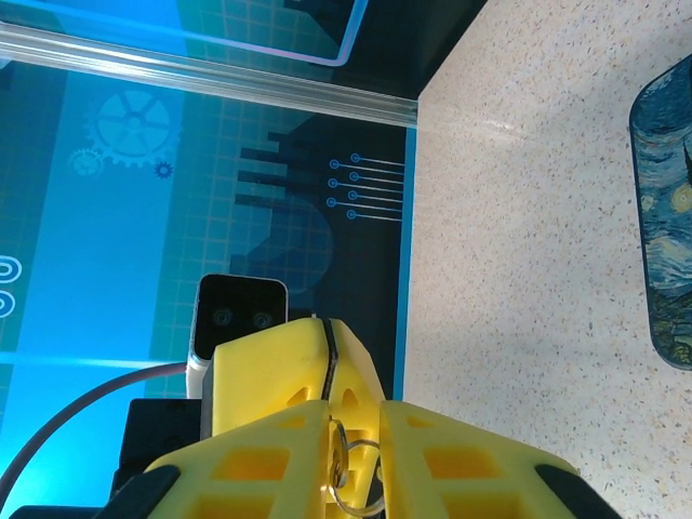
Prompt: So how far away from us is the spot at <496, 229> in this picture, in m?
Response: About 0.449 meters.

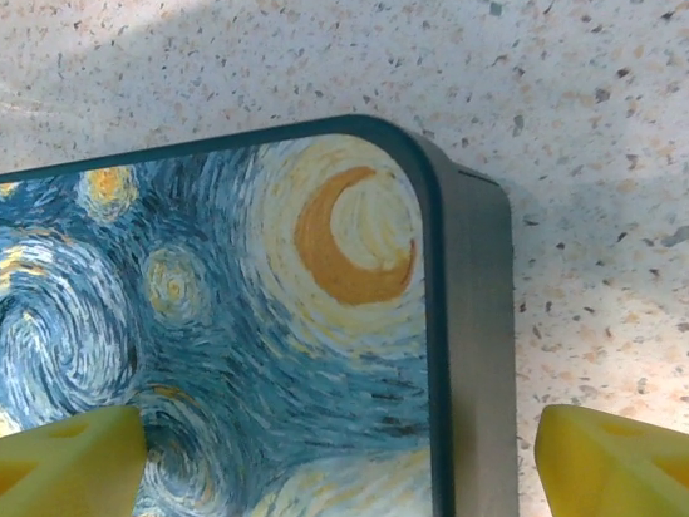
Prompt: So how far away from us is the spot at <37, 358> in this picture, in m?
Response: About 0.110 meters.

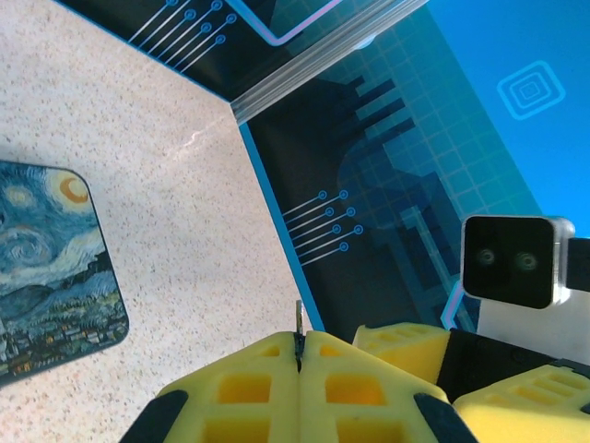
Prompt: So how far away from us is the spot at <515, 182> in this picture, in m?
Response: About 0.568 meters.

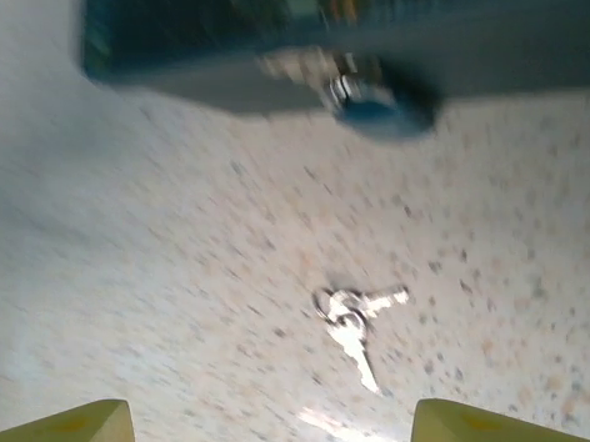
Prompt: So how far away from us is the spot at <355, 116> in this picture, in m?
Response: About 0.153 meters.

